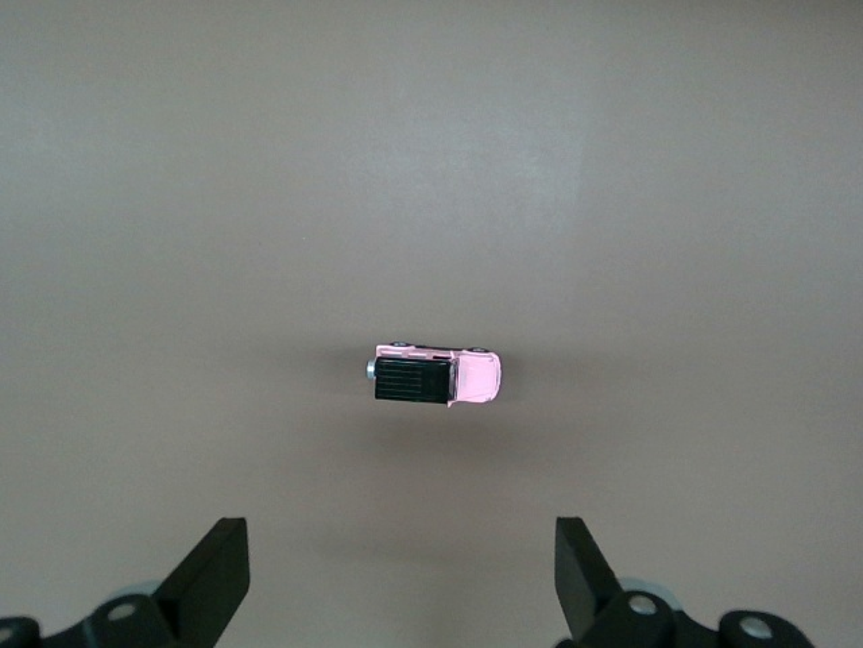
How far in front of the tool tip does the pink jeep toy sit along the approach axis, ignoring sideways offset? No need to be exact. 0.33 m
